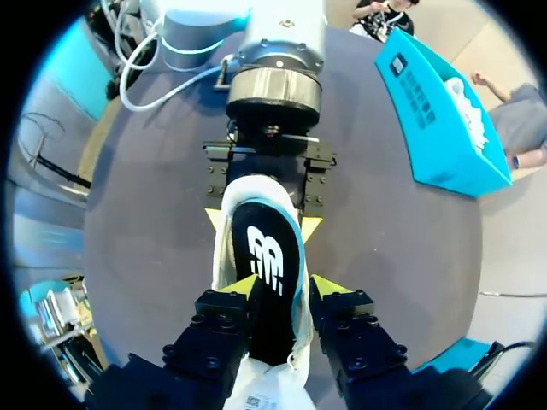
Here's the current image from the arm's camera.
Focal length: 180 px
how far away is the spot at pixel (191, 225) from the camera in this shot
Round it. approx. 22 centimetres
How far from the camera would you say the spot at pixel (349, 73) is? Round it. approx. 30 centimetres
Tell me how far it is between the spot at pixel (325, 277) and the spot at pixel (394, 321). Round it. approx. 16 centimetres
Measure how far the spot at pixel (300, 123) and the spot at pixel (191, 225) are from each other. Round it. approx. 19 centimetres
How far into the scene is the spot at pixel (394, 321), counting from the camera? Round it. approx. 21 centimetres
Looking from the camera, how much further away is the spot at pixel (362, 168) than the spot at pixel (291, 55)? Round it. approx. 13 centimetres
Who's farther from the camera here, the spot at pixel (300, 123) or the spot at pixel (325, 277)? the spot at pixel (325, 277)
